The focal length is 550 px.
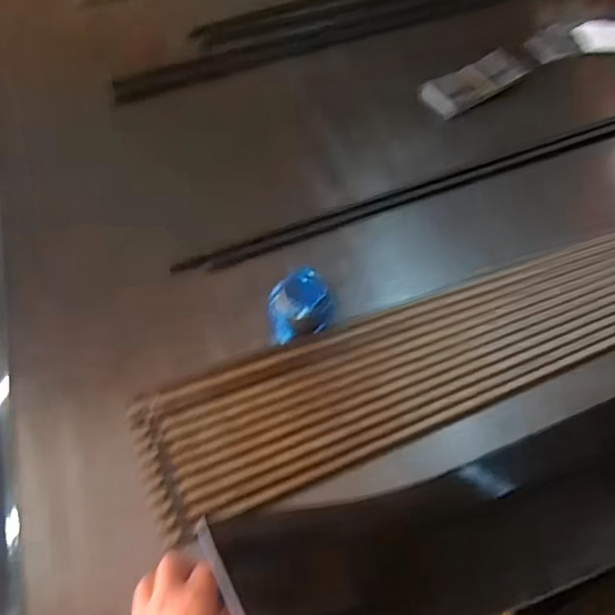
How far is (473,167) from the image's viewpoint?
2.719 feet

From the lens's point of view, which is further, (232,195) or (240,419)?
(232,195)

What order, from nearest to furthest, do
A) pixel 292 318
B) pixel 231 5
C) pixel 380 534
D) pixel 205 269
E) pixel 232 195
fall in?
pixel 380 534, pixel 292 318, pixel 205 269, pixel 232 195, pixel 231 5

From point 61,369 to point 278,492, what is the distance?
26.7 centimetres

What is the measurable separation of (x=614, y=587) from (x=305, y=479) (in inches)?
42.55

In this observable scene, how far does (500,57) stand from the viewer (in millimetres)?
899

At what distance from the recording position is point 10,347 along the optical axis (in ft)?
2.010

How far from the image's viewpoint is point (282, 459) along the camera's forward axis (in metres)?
0.551

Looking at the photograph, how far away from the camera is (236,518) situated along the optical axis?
0.513m

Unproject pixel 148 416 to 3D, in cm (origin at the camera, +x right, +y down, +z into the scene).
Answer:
(-16.4, 11.2, 56.7)

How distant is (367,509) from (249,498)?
0.117m

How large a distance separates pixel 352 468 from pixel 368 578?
0.101 m

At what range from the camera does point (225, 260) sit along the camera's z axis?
705 mm

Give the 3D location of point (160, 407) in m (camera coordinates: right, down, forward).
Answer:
(-0.151, 0.103, 0.569)

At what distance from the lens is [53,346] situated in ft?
1.987

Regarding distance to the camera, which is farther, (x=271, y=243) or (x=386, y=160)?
(x=386, y=160)

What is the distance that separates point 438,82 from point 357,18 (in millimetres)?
271

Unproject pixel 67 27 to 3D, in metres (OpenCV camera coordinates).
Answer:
(-0.436, -0.510, 1.003)

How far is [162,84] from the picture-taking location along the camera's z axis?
896mm

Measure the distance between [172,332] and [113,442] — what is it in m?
0.138

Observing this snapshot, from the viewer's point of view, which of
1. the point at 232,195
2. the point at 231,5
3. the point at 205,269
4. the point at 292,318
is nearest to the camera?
the point at 292,318

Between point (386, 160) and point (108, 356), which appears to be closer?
point (108, 356)

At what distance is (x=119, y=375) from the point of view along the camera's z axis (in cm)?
60.8
